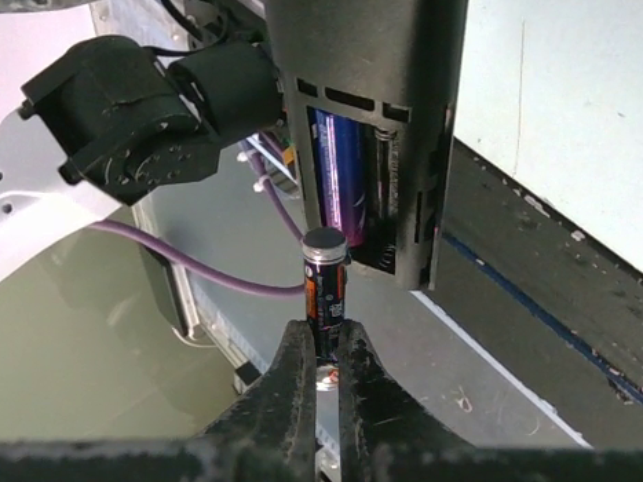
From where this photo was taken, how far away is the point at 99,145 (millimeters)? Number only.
316
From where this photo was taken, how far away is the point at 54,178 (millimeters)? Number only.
319
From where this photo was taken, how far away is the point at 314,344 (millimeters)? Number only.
119
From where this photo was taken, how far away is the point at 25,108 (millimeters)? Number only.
327
